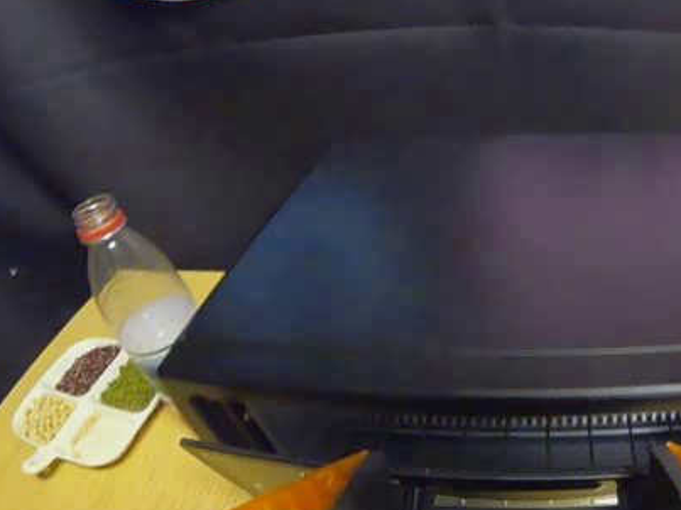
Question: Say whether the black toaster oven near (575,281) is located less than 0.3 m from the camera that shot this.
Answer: yes

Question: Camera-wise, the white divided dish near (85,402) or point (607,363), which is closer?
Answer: Closer: point (607,363)

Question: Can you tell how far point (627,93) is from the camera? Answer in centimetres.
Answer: It's about 48.6 cm away.

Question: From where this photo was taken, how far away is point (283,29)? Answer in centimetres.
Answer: About 52.2 cm from the camera.

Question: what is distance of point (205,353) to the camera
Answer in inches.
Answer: It's about 8.3 in away.

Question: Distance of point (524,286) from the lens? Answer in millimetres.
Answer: I'd estimate 207 mm.

